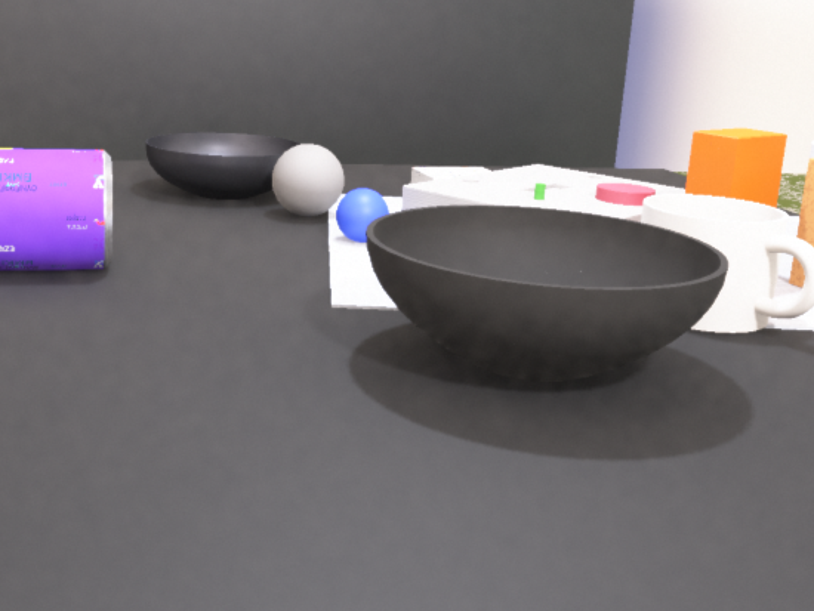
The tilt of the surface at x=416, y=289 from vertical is 19 deg.
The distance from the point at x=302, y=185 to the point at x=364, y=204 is 8.2 cm.
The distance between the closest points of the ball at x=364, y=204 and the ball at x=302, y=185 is 4.3 cm.
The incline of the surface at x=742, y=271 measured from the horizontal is 89 deg.
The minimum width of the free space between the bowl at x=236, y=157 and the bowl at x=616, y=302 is 28.9 cm.
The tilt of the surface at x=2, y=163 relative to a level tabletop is 29 deg.
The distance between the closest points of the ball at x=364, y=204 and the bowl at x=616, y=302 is 14.8 cm.
